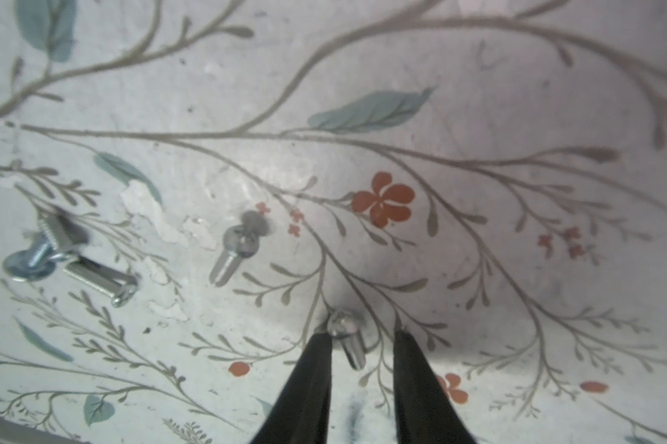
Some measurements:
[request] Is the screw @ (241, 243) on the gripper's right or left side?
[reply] left
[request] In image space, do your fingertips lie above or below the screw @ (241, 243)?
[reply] below
